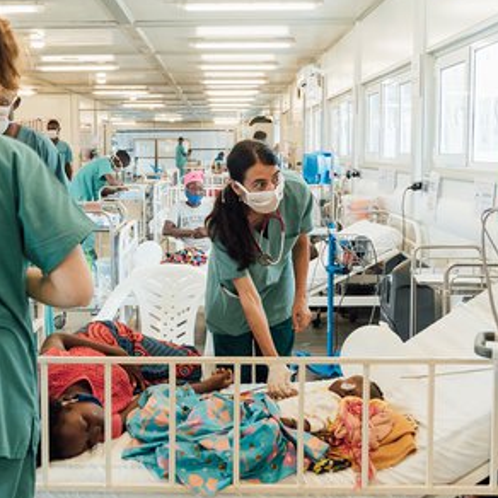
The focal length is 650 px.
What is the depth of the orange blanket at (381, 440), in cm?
198.5
